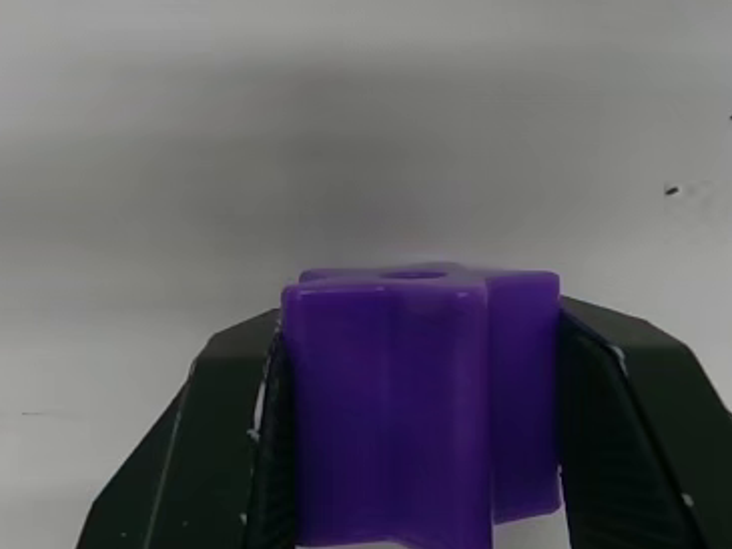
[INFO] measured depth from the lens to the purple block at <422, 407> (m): 0.083
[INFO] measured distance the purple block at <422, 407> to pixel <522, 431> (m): 0.013
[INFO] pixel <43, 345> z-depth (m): 0.096
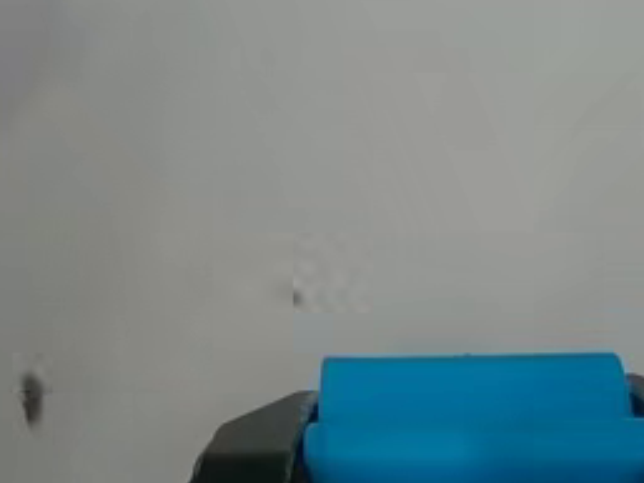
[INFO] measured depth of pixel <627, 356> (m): 0.108
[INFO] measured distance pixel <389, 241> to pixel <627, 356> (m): 0.034
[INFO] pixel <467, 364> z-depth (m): 0.091
